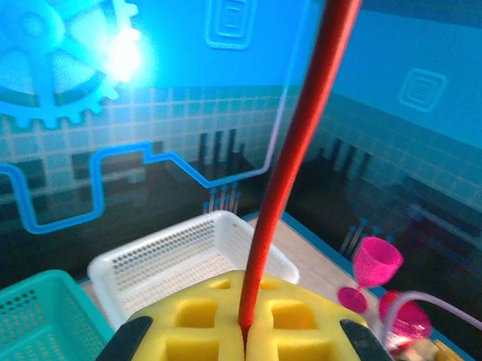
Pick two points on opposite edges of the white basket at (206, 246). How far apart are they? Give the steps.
Actual span ≈ 35.0 cm
Edge pixels: (98, 297), (250, 225)
Span in pixels = √((250 - 98)² + (297 - 225)²) = 168 px
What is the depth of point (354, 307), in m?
0.679
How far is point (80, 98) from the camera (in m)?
0.466
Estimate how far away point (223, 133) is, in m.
0.696
